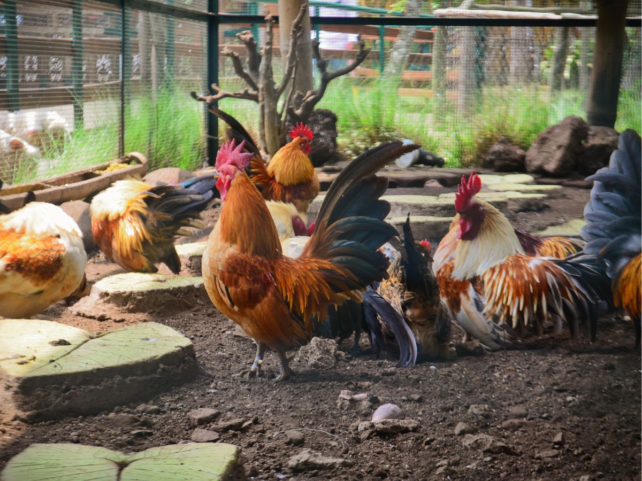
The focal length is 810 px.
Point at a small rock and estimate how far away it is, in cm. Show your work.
Location: (315, 462)
Edges: (288, 461), (352, 463)
Span in the image = √((352 - 288)² + (463 - 461)²) = 64 px
True span ≈ 11.0 cm
Distance from the camera = focal length × true span / span in the image = 810 × 11.0 / 64 = 139.2 cm
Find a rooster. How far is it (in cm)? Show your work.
Location: (305, 277)
Edges: (224, 313), (414, 148)
Span in the image = √((414 - 224)² + (313 - 148)²) = 252 px
True span ≈ 49.9 cm
Distance from the camera = focal length × true span / span in the image = 810 × 49.9 / 252 = 160.4 cm
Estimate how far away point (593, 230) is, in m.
1.577
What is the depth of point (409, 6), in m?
1.488
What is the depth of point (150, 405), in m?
1.368
